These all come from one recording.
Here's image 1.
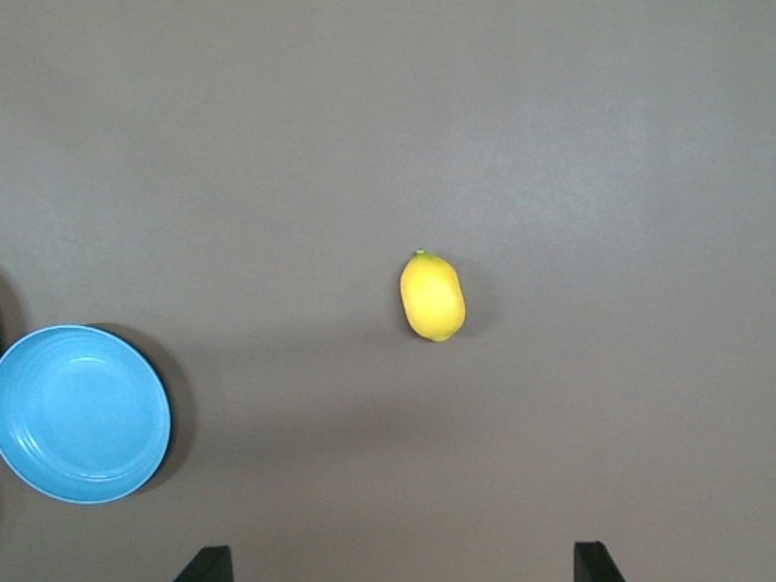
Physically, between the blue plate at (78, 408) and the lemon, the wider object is the blue plate.
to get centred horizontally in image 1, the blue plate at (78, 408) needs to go right.
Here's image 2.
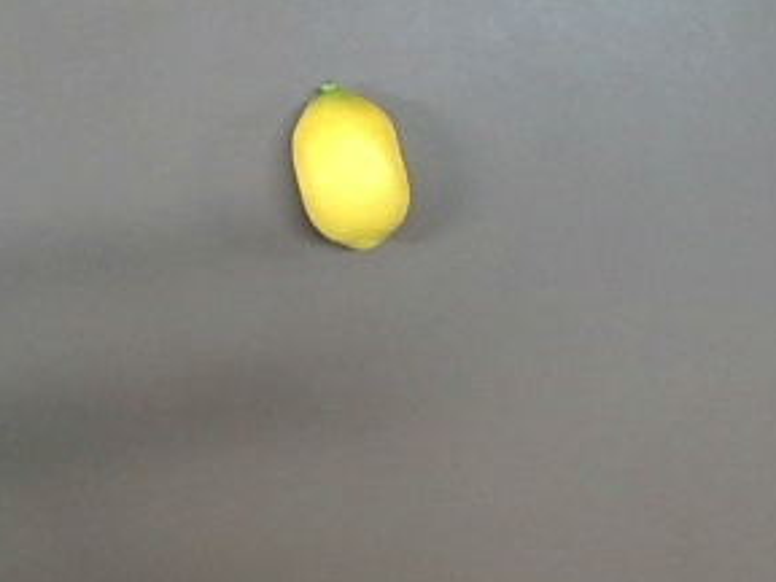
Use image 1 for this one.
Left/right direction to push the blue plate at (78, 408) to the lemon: right.
